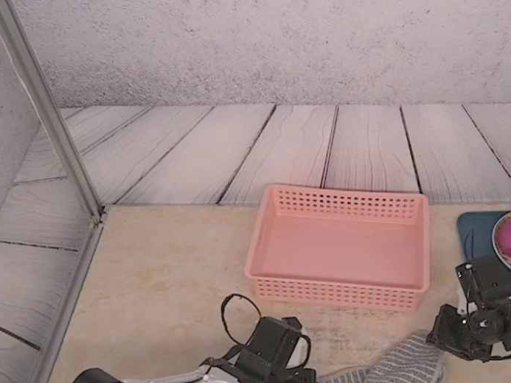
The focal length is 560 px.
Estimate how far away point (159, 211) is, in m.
1.248
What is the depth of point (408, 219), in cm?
119.3
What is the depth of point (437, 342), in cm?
89.7
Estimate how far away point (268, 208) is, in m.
1.139
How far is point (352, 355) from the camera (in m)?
0.998
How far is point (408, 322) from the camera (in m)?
1.040
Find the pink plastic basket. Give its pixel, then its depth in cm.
(368, 237), 118.0 cm
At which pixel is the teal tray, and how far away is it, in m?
(475, 229), 1.176 m
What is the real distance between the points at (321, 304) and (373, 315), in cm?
10.1
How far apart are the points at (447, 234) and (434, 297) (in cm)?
17.3
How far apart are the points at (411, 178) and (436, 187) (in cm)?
6.4
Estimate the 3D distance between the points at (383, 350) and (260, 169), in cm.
47.5
